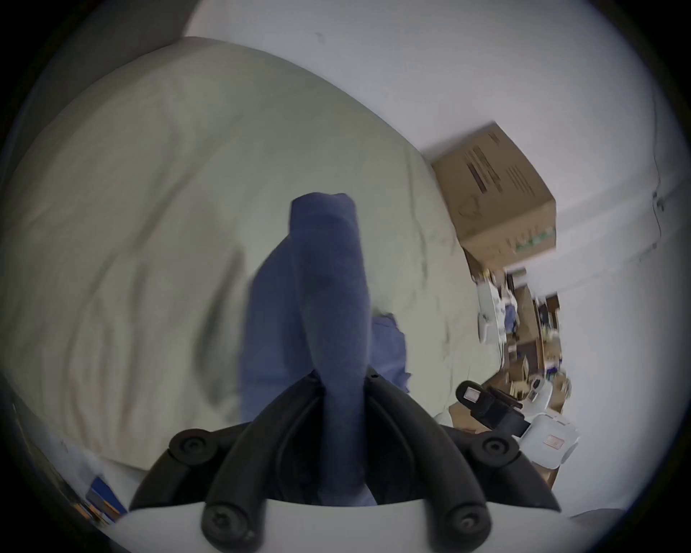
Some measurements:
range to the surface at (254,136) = 0.297 m
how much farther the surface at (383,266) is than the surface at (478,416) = 0.195 m
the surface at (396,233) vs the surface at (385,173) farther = the surface at (385,173)
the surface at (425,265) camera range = 0.516 m
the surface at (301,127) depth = 0.386 m
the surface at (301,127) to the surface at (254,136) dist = 0.140 m
